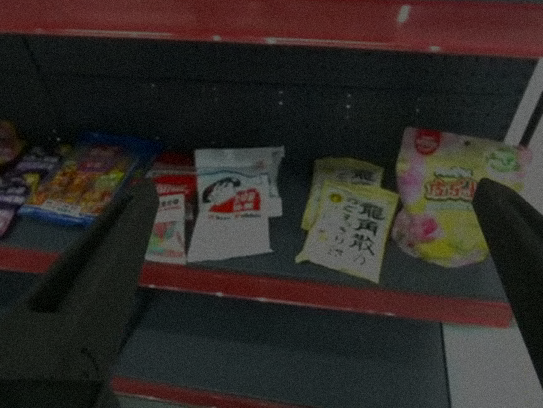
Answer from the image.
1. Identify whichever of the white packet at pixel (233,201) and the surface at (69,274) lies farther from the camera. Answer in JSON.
{"value": "white packet at pixel (233,201)"}
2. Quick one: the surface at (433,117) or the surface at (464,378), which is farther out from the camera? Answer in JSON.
{"value": "surface at (464,378)"}
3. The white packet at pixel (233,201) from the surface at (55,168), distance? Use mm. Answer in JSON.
{"value_mm": 383}
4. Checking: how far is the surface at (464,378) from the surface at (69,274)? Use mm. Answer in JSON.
{"value_mm": 1102}
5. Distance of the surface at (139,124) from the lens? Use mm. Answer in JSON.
{"value_mm": 878}
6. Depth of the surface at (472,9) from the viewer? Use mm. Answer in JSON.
{"value_mm": 330}
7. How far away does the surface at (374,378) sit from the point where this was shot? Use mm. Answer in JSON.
{"value_mm": 932}
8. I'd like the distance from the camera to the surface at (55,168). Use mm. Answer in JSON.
{"value_mm": 830}
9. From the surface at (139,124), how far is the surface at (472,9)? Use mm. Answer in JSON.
{"value_mm": 701}
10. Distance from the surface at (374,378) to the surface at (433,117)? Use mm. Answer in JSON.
{"value_mm": 588}
